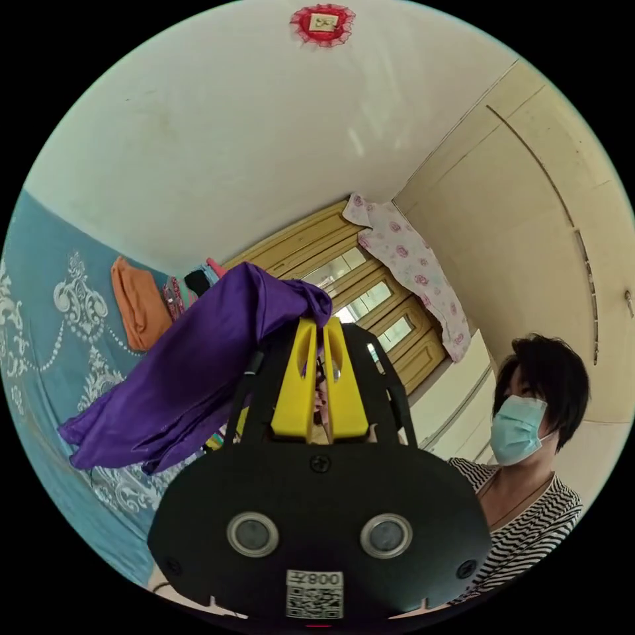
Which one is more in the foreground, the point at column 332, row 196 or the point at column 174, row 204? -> the point at column 174, row 204
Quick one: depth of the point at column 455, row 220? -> 229 cm
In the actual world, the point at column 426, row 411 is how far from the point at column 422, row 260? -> 187 cm
